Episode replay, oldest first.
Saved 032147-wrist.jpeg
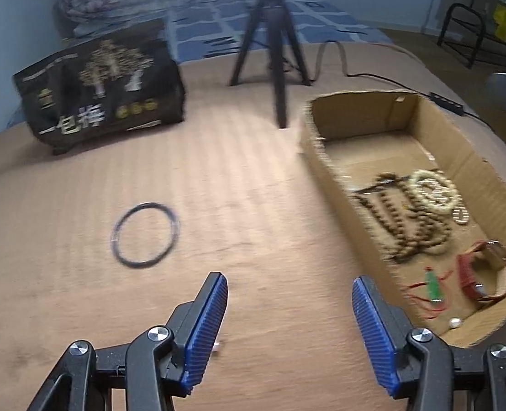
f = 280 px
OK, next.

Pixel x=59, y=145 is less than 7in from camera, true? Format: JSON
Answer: {"estimate": false}
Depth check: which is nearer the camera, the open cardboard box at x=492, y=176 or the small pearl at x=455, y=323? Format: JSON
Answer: {"estimate": "small pearl"}
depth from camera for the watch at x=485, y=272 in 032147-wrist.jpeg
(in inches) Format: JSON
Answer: {"estimate_in": 8.0}
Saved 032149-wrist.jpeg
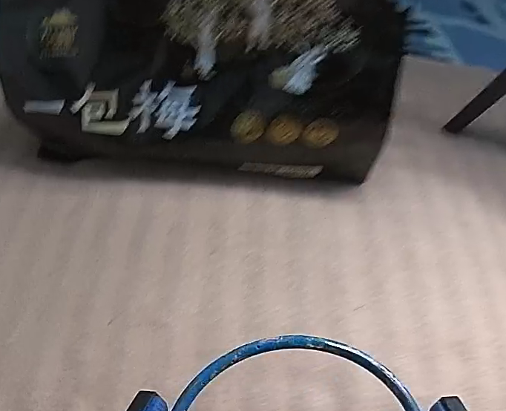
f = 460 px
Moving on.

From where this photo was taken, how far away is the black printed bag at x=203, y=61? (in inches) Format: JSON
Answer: {"estimate_in": 9.3}
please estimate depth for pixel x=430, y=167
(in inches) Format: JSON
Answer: {"estimate_in": 11.8}
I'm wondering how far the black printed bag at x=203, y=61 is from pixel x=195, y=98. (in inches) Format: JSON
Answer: {"estimate_in": 0.9}
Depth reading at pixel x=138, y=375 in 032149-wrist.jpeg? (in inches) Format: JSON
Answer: {"estimate_in": 7.5}
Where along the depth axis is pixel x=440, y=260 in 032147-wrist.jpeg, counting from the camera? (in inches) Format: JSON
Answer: {"estimate_in": 8.6}
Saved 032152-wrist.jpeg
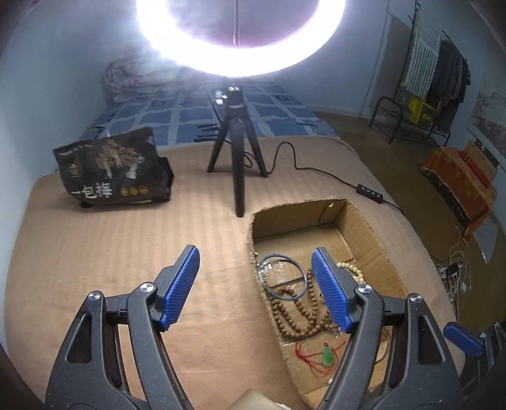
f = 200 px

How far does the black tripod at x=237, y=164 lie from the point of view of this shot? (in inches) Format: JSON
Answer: {"estimate_in": 11.8}
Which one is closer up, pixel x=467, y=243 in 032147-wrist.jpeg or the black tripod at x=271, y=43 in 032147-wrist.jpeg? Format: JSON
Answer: {"estimate": "pixel x=467, y=243 in 032147-wrist.jpeg"}
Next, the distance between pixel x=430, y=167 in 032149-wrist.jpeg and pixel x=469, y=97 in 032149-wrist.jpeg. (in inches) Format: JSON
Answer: {"estimate_in": 4.9}
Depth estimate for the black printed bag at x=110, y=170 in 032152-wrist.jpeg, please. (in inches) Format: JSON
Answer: {"estimate_in": 10.5}
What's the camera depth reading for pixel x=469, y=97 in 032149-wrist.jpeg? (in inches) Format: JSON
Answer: {"estimate_in": 14.7}
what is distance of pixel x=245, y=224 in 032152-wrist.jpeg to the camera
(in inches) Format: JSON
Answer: {"estimate_in": 12.6}
